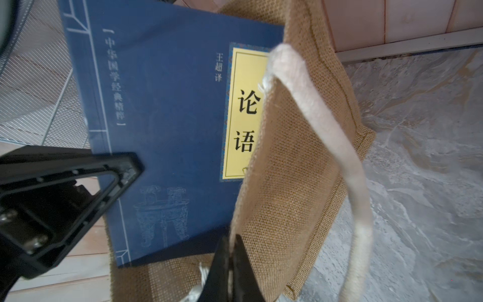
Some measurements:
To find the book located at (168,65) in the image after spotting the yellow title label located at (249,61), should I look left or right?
left
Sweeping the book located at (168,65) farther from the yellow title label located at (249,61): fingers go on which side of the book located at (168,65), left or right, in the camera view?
right
